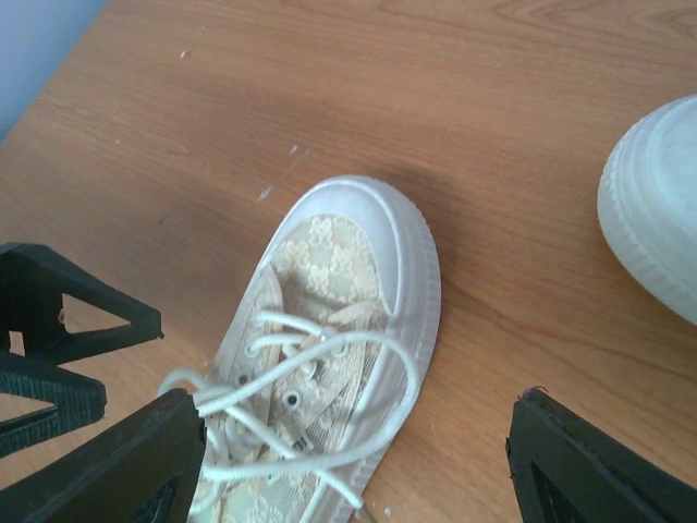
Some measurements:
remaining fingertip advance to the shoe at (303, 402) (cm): 7
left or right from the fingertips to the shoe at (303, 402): left
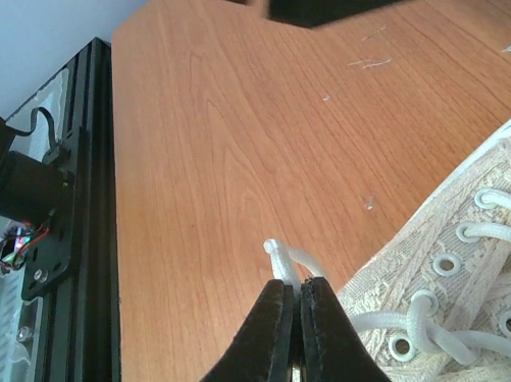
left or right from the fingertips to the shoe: right
